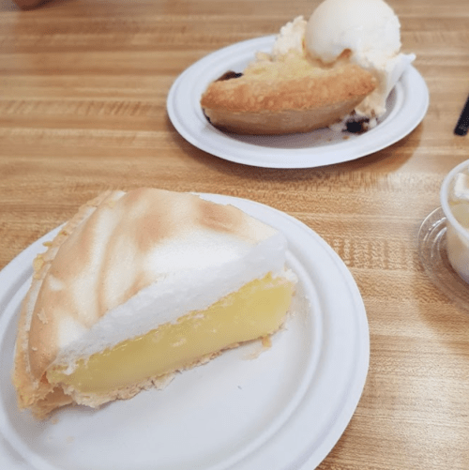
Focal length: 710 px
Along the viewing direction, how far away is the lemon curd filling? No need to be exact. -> 32 cm
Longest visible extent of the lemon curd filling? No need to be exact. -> 12 cm
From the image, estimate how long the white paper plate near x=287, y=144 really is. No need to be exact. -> 15 cm
